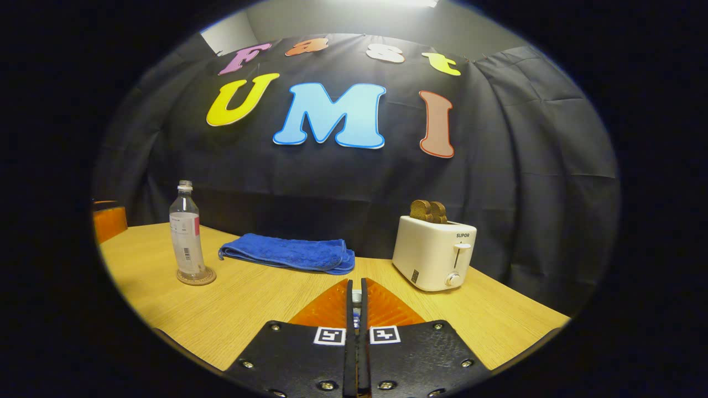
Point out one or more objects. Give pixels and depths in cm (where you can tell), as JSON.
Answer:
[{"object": "towel", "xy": [287, 252], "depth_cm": 42.2}, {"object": "bottle", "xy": [185, 232]}, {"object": "toaster", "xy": [434, 251], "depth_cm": 30.3}]

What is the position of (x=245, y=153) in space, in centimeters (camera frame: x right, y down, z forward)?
(-36.9, -19.1, 49.0)

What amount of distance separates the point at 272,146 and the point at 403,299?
1.940 ft

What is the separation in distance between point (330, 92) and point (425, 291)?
0.723 meters

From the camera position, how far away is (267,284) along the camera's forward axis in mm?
290

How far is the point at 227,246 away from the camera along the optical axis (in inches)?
14.08

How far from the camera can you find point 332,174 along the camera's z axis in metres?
0.513

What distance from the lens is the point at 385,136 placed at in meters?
0.516

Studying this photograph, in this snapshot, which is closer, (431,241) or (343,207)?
(431,241)

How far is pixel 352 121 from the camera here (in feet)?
1.657

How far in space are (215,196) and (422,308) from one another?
0.734 metres

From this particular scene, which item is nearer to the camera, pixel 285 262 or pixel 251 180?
pixel 285 262

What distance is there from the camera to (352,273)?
0.412 m

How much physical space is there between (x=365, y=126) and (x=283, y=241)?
478 mm

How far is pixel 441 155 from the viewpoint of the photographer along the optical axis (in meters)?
0.538

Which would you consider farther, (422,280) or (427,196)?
(427,196)

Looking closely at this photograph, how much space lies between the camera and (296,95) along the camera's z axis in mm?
491

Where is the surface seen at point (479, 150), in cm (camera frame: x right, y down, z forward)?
(49.5, -24.0, 54.2)
